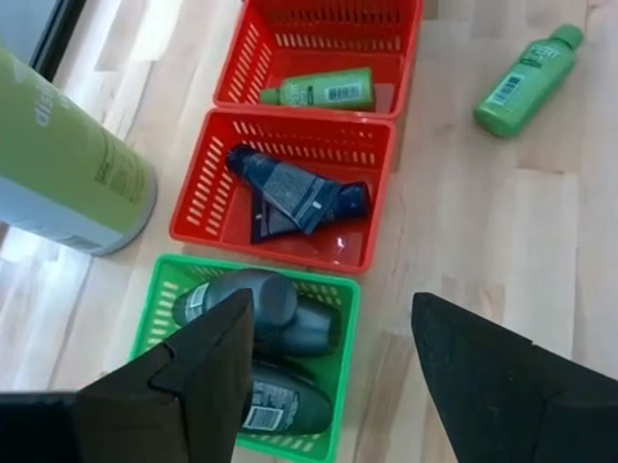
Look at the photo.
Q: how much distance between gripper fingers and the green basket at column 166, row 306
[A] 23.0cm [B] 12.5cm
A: [A]
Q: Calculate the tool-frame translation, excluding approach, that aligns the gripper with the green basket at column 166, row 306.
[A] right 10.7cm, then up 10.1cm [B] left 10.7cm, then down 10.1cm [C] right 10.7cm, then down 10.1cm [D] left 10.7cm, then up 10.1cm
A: [B]
